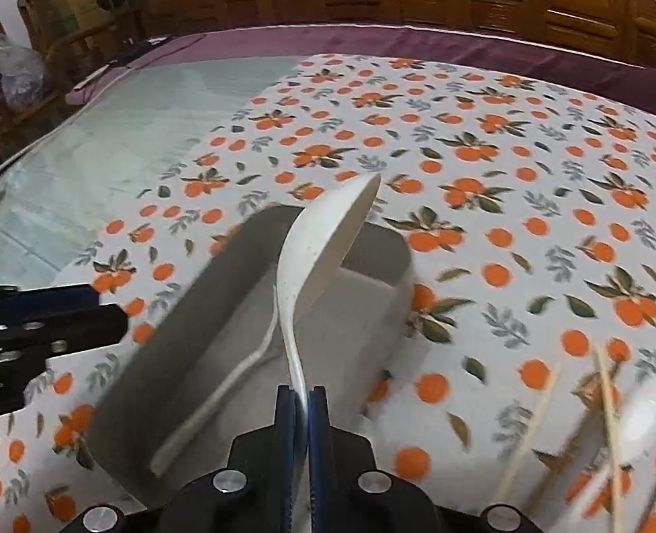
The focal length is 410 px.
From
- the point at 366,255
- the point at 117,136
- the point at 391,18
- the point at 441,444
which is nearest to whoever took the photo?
the point at 441,444

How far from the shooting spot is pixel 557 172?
357mm

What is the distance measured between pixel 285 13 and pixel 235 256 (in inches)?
53.52

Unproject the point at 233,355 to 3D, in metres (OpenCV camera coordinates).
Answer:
(-0.064, 0.060, 0.273)

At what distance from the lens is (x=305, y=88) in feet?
1.84

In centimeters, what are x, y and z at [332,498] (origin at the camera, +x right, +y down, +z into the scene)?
(0.2, 4.7, 7.5)

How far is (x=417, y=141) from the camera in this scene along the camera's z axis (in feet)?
1.37

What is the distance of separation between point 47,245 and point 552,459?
55.3 cm

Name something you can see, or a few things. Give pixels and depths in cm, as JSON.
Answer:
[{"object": "fork", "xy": [223, 390], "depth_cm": 25.4}, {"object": "tray", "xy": [174, 321], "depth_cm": 24.4}, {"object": "large white spoon", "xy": [323, 249], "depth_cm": 13.5}]

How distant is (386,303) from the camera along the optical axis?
0.28 metres

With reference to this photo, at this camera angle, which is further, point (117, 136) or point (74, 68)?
point (74, 68)

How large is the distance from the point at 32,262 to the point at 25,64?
63.66 inches

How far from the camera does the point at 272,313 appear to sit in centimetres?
29.2

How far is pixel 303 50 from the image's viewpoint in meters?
1.02

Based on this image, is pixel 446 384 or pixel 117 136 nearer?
pixel 446 384

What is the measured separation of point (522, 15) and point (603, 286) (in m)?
1.02

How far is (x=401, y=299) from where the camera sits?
0.23m

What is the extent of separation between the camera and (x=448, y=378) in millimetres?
241
